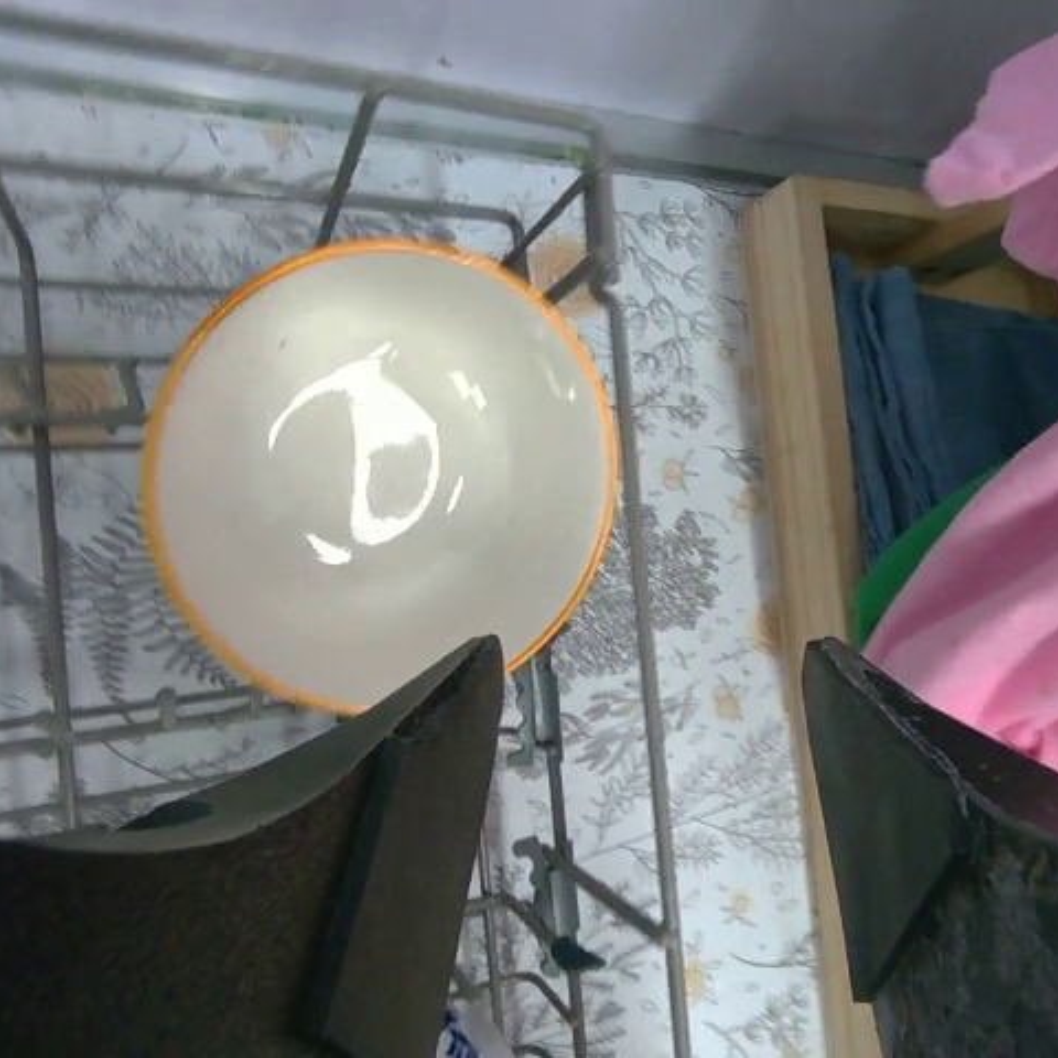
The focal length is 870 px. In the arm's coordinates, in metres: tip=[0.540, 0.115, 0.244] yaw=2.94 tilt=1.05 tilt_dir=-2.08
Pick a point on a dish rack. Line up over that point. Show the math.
Dish rack: pixel (9, 60)
Spot straight below the gripper: (399, 634)
Gap right in the picture ~ -0.144 m
Gap up in the picture ~ 0.206 m
Picture right, in the arm's axes = (cos(yaw), sin(yaw)) = (cos(2.94), sin(2.94)) = (-0.980, 0.200)
Picture up, in the arm's axes = (-sin(yaw), cos(yaw)) = (-0.200, -0.980)
Move = gap right * picture right + gap up * picture up = -0.144 * (-0.980, 0.200) + 0.206 * (-0.200, -0.980) = (0.100, -0.231) m
Goal = tip + move = (0.540, 0.115) + (0.100, -0.231) = (0.640, -0.116) m
Length of the move = sqrt(0.100**2 + (-0.231)**2) = 0.252 m
Already lined up (within 0.02 m)? 0.252 >= 0.02, so no
